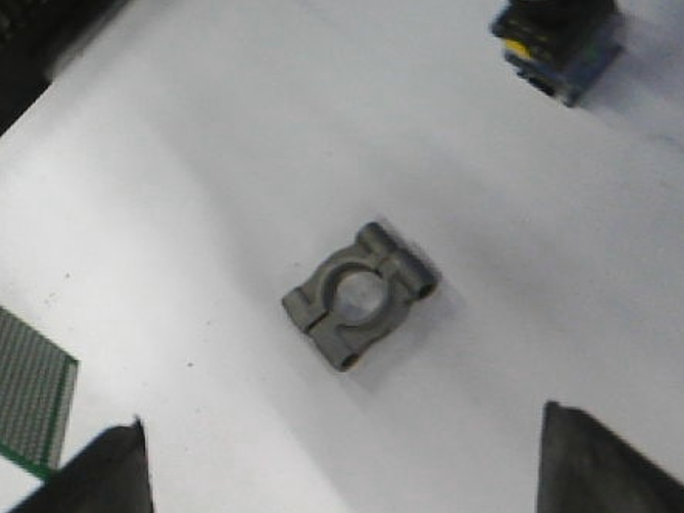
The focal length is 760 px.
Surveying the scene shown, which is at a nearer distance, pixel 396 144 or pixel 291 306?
pixel 291 306

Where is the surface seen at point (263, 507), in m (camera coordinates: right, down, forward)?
(-0.031, 0.098, 0.295)

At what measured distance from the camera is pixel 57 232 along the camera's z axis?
1.283 feet

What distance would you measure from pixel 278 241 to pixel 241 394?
0.07 meters

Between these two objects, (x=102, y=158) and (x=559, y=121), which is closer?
(x=559, y=121)

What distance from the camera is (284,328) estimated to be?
1.046 ft

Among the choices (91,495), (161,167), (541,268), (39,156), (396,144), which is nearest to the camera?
(91,495)

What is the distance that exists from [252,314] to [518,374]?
0.12 metres

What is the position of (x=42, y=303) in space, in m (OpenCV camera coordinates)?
(-0.149, 0.023, 0.378)

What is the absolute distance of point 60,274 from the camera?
0.38 meters

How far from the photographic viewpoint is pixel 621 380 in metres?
0.26

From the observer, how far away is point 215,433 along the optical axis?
0.31 m

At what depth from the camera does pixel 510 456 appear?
0.27 metres

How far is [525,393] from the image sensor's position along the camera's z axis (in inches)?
10.69

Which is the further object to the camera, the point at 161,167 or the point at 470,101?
the point at 161,167

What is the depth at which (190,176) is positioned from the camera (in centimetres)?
36.9

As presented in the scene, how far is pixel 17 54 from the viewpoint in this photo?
1.374 feet

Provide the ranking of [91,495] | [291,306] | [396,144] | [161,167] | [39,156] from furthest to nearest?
[39,156] → [161,167] → [396,144] → [291,306] → [91,495]

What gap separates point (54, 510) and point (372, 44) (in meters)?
0.30

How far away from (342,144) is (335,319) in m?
0.09

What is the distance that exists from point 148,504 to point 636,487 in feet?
0.23

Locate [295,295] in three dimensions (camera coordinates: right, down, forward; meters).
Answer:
(-0.019, 0.016, 0.309)

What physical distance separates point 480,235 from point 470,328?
3.7 centimetres
